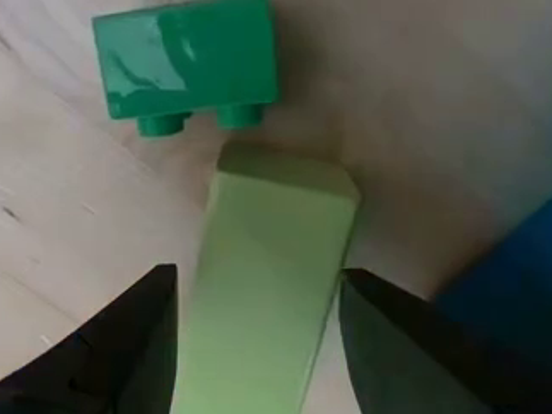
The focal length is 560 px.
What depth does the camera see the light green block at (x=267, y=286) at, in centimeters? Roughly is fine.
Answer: 12 centimeters.
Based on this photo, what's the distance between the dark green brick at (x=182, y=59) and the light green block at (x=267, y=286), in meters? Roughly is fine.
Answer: 0.05 meters.
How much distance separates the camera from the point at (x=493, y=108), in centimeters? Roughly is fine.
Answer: 14 centimeters.
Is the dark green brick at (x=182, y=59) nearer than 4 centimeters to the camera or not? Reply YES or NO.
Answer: NO.
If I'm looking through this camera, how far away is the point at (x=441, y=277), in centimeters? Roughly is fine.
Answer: 15 centimeters.
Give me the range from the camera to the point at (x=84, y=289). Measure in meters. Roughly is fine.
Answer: 0.15 meters.
